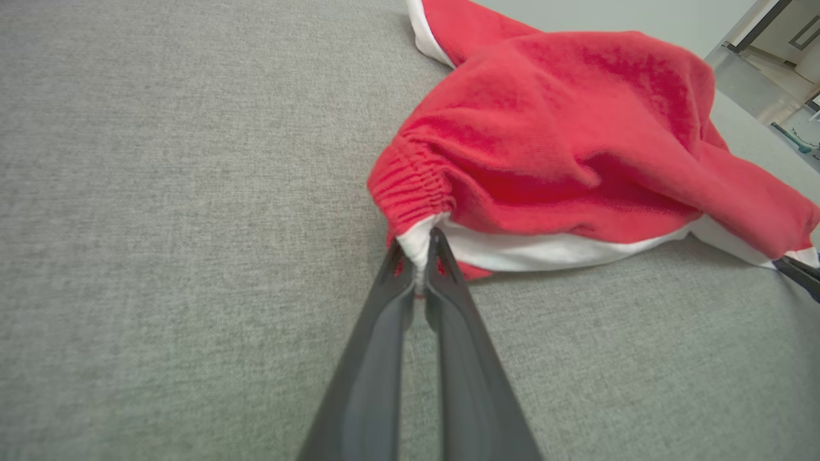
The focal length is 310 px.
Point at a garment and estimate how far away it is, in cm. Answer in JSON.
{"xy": [556, 155], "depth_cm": 9.7}
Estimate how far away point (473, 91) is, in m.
0.101
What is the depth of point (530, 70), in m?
0.107
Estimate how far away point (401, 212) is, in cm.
8.9
